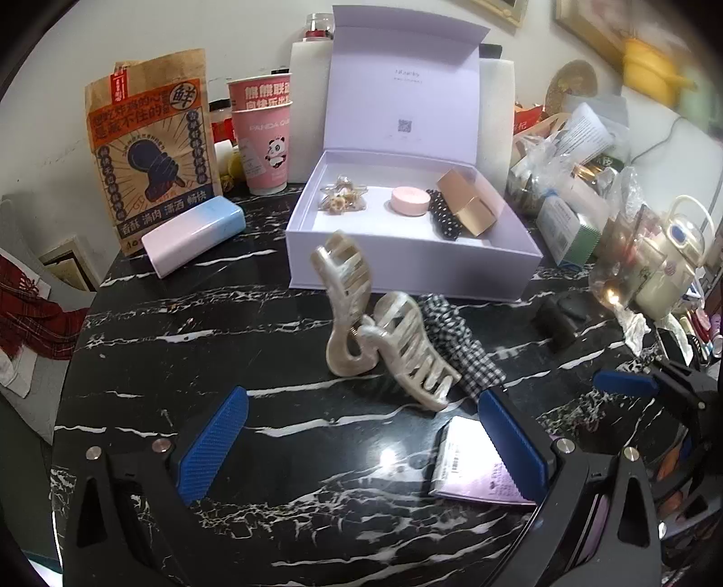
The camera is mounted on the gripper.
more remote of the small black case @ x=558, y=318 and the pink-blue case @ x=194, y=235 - the pink-blue case
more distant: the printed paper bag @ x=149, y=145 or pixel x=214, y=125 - pixel x=214, y=125
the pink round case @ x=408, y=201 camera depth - 32.0 centimetres
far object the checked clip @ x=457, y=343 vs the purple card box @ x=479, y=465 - the checked clip
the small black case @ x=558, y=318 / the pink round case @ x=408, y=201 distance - 21.8 centimetres
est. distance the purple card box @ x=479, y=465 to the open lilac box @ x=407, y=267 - 15.8 centimetres
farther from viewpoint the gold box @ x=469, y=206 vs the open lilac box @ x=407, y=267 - the gold box
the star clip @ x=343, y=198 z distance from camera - 31.4 centimetres
